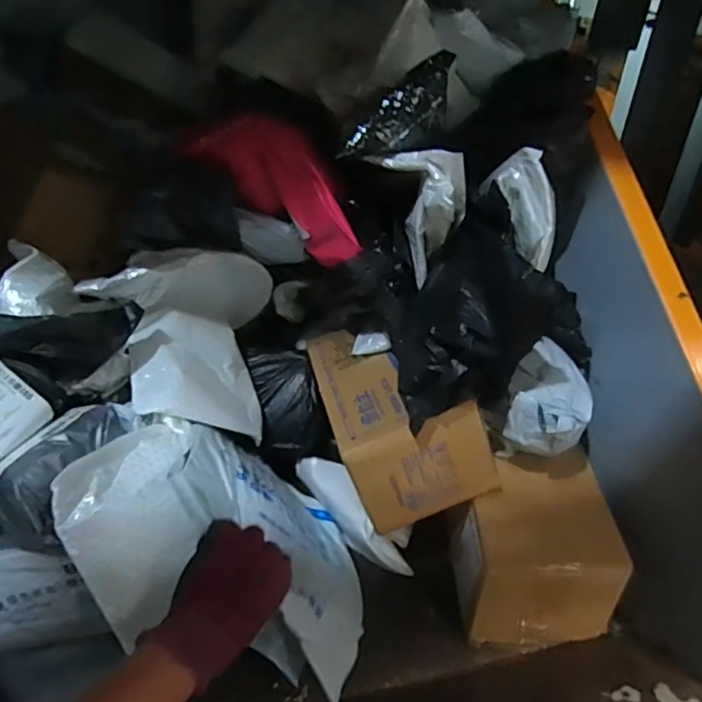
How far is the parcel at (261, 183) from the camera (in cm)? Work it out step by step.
Endpoints: (207, 127), (361, 249)
True size ≈ 20.9 cm
Size in pixels = √((361 - 207)² + (249 - 127)²) = 196 px
Focal length ≈ 590 px
Depth = focal length × true size / size in pixels = 590 × 20.9 / 196 = 62.9 cm
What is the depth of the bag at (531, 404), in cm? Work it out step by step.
Endpoints: (573, 362), (505, 456)
True size ≈ 13.7 cm
Size in pixels = √((573 - 505)² + (456 - 362)²) = 116 px
Depth = focal length × true size / size in pixels = 590 × 13.7 / 116 = 69.7 cm
